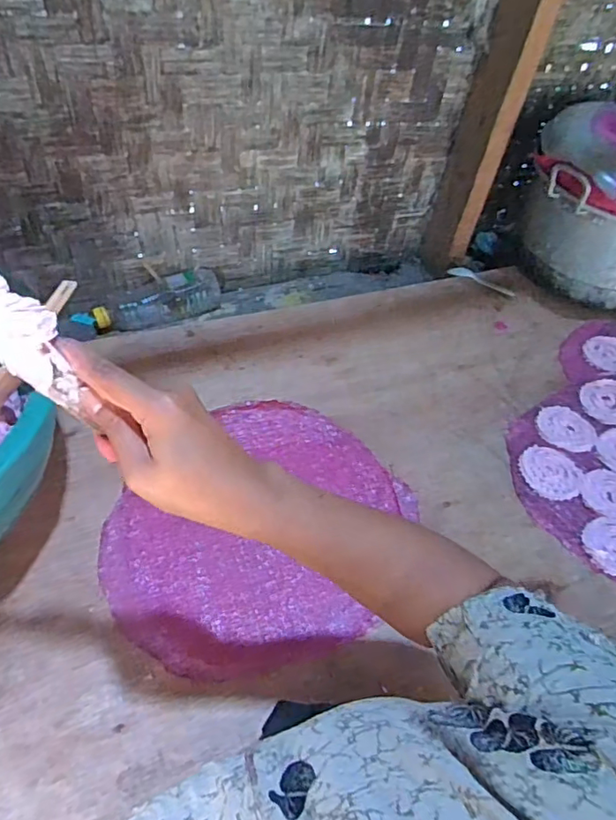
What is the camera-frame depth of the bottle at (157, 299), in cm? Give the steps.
Opposite edges: (109, 316), (219, 284)
True size across the line of sight ≈ 20.9 cm
Size in the image = √((219 - 109)² + (316 - 284)²) = 115 px
Focal length ≈ 550 px
Depth = focal length · true size / size in the image = 550 · 20.9 / 115 = 100.0 cm
